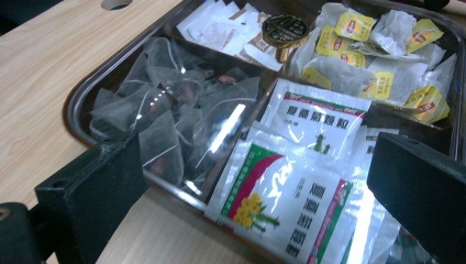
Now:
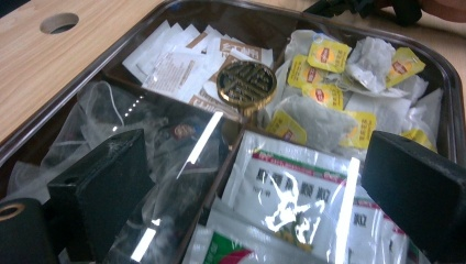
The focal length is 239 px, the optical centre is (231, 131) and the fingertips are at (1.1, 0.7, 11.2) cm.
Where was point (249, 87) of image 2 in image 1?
[287, 31]
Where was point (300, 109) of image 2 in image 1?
[326, 65]
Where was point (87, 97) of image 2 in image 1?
[150, 48]
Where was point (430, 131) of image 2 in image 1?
[442, 87]
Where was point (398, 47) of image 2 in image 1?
[419, 19]
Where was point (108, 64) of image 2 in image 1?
[165, 26]
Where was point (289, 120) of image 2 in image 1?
[316, 74]
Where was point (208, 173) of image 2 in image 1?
[248, 104]
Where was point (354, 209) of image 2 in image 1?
[368, 142]
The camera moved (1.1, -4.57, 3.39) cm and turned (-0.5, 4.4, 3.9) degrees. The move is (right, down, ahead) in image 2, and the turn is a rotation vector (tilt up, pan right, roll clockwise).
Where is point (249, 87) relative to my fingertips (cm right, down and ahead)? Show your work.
In image 1: (287, 31)
Lens distortion: small
Corrected for the turn = (287, 31) rotated by (0.5, -4.4, -3.9) degrees = (261, 27)
Parallax in y = 27 - 87 = -60 px
Pixels from centre = 27 - 131 = -104 px
Depth = (focal length × move down - pixels from centre × move ahead) / parallax = (239 × (-4.57) - (-104) × 3.39) / (-60) = (-1092.23 - (-352.56)) / (-60) = -739.67 / (-60) = 12.3 cm
Right of the camera = (x - centre x) × depth / focal length = (249 - 231) × 12.3 / 239 = 0.9 cm
Down from the camera = (y - centre y) × depth / focal length = (87 - 131) × 12.3 / 239 = -2.3 cm
From the fingertips = (right, down, depth) - fingertips = (0.9, -2.3, 12.3) - (1.1, 0.7, 11.2) = (-0.2, -3.0, 1.1) cm
Between the fingers? no
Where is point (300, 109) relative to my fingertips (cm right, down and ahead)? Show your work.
In image 1: (326, 65)
Lens distortion: small
Corrected for the turn = (326, 65) rotated by (0.5, -4.4, -3.9) degrees = (301, 59)
Parallax in y = 59 - 109 = -50 px
Pixels from centre = 59 - 131 = -72 px
Depth = (focal length × move down - pixels from centre × move ahead) / parallax = (239 × (-4.57) - (-72) × 3.39) / (-50) = (-1092.23 - (-244.08)) / (-50) = -848.15 / (-50) = 17.0 cm
Right of the camera = (x - centre x) × depth / focal length = (300 - 231) × 17.0 / 239 = 4.9 cm
Down from the camera = (y - centre y) × depth / focal length = (109 - 131) × 17.0 / 239 = -1.6 cm
From the fingertips = (right, down, depth) - fingertips = (4.9, -1.6, 17.0) - (1.1, 0.7, 11.2) = (3.8, -2.3, 5.8) cm
Between the fingers? no
